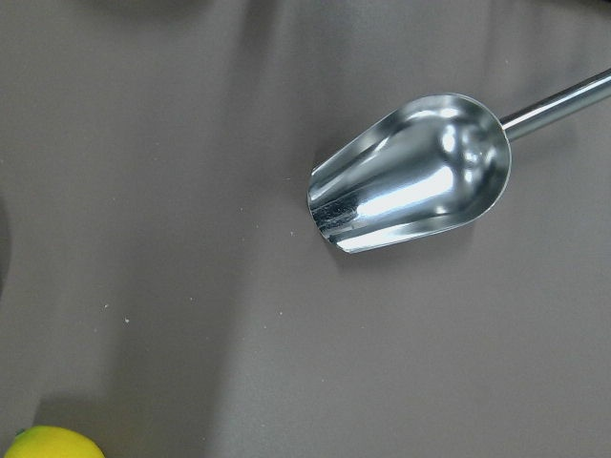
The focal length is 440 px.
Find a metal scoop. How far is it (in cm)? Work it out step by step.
Position in the image: (427, 169)
Edge pixels: (447, 93), (481, 214)
Apparent span = √((481 − 447)² + (214 − 93)²) = 126 px
True span ≈ 9.1 cm
Distance = focal length × true span ÷ apparent span = 440 × 9.1 ÷ 126 = 31.8 cm
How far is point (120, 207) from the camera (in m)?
0.343
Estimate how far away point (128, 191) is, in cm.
34.4
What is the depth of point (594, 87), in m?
0.320
